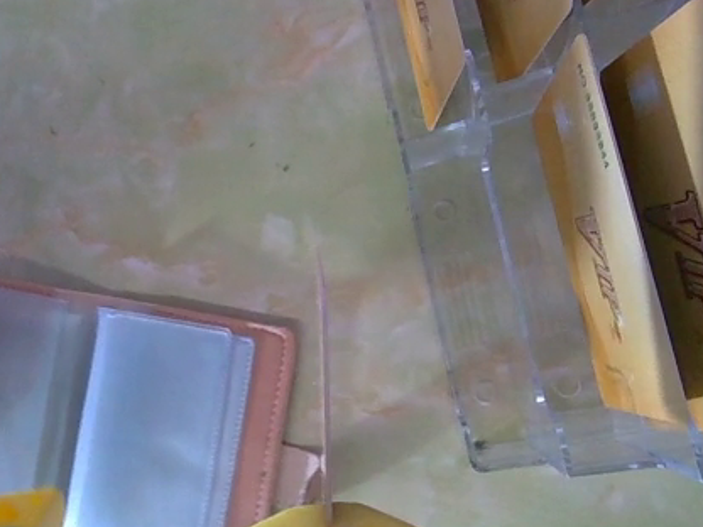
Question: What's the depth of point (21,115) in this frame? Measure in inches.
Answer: Approx. 10.9 inches.

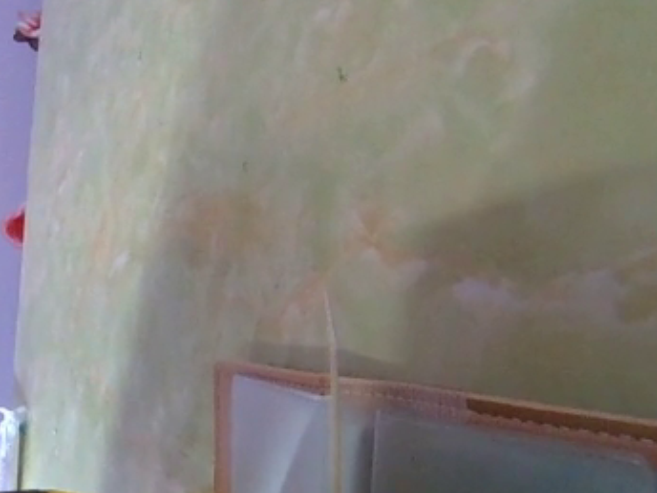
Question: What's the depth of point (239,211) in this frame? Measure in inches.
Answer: Approx. 8.6 inches.

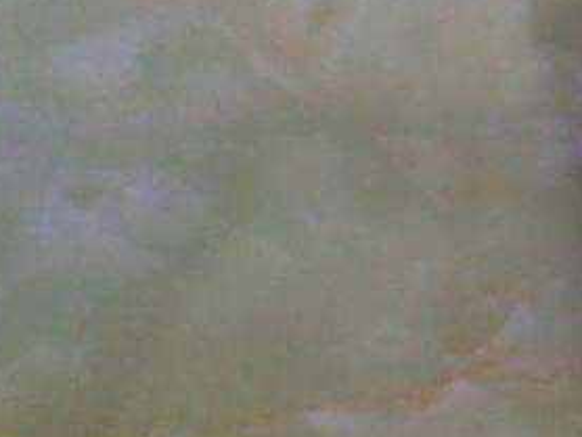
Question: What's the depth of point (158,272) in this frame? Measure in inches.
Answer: Approx. 3.9 inches.

